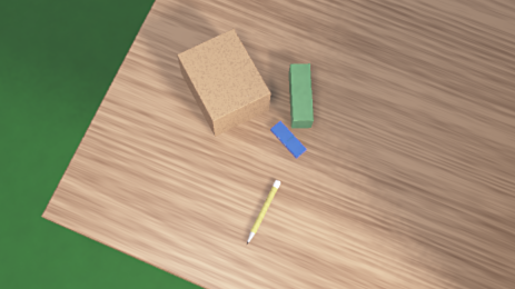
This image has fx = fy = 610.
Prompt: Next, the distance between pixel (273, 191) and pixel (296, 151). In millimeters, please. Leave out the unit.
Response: 73

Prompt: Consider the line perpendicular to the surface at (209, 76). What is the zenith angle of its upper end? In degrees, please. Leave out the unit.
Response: 0

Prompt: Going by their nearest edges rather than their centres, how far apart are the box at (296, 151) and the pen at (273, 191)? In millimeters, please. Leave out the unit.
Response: 46

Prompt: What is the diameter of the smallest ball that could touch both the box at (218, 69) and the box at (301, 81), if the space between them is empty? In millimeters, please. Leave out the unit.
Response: 34

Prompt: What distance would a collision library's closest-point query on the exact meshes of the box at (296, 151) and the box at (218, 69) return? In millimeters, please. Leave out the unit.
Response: 27

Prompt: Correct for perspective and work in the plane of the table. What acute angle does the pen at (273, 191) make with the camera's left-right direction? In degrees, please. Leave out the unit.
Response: 64

